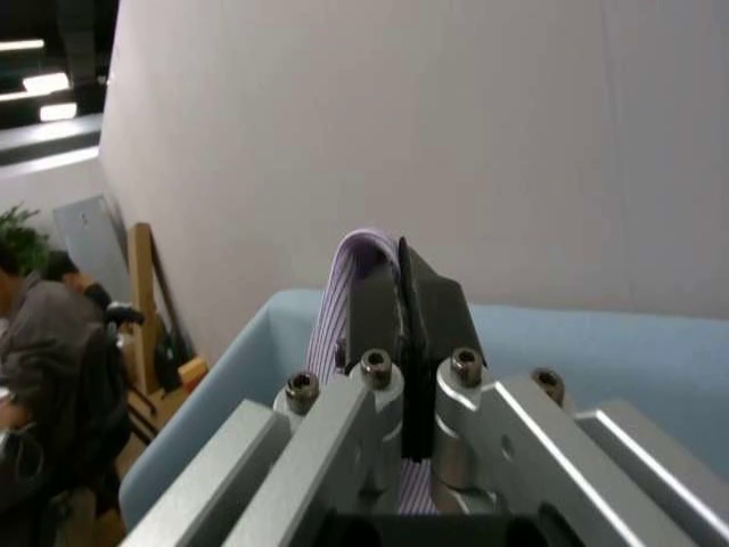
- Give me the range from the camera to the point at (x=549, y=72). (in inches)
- About 22.5 inches.
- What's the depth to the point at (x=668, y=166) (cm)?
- About 49.5 centimeters.
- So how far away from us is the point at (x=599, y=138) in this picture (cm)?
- About 54.5 centimeters.
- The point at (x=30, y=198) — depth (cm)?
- About 372.8 centimeters.
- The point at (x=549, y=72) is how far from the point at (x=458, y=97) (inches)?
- About 6.7 inches.
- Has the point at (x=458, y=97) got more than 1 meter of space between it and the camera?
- No.
